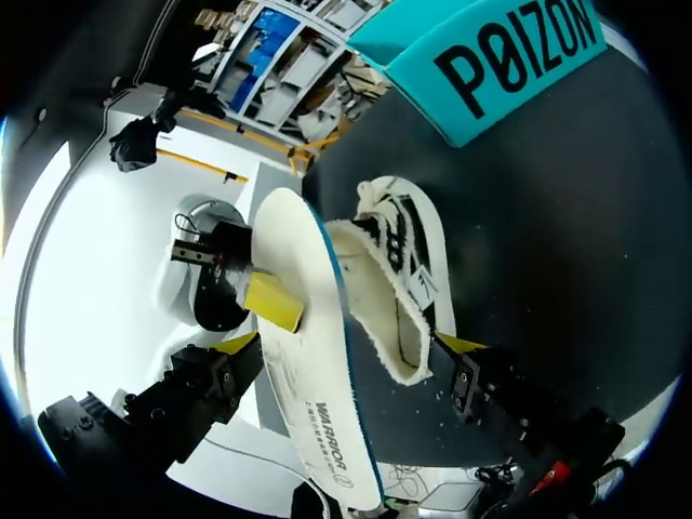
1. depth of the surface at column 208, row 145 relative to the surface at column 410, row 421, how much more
1.5 m
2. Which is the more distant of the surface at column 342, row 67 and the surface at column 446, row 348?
The surface at column 342, row 67
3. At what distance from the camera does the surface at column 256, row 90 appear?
1.6 m
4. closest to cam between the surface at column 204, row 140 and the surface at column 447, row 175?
The surface at column 447, row 175
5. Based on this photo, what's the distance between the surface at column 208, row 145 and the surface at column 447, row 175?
2.2 m
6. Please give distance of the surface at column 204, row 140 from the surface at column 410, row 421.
2.4 m
